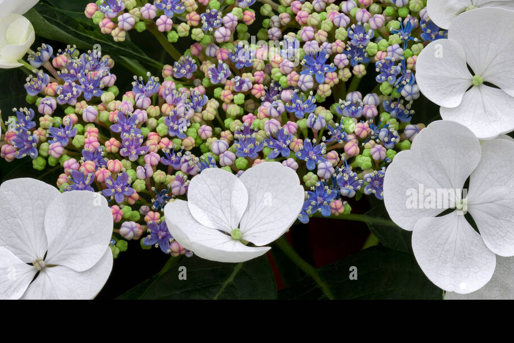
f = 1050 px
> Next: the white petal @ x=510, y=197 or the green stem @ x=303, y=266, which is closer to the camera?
The white petal
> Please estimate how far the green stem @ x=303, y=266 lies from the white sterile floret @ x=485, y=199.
6.5 centimetres
